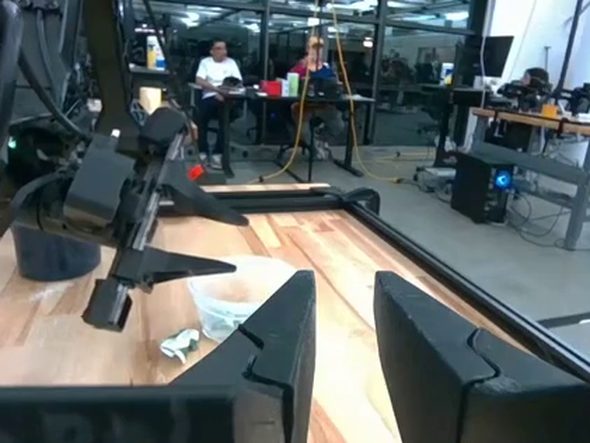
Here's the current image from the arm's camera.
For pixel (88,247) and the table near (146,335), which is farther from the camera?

pixel (88,247)

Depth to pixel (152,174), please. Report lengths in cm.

35

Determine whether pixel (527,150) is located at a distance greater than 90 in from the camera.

yes

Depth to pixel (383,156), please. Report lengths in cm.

475

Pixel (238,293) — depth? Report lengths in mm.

472

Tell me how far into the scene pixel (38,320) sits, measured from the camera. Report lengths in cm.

44

